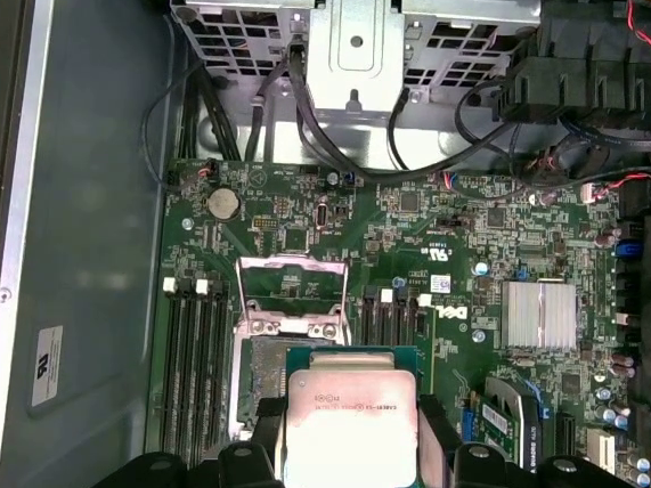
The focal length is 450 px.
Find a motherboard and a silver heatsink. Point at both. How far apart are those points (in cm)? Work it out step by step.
Motherboard: pixel (498, 286), depth ≈ 29.7 cm
Silver heatsink: pixel (538, 309), depth ≈ 28.6 cm
Gap across the image ≈ 2.5 cm
Depth gap = 29.7 − 28.6 = 1.1 cm
Distance = √(gap across the image² + depth gap²) = √(2.5² + 1.1²) = 2.7 cm
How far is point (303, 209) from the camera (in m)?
0.302
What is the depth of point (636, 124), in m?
0.245
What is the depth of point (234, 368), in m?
0.289
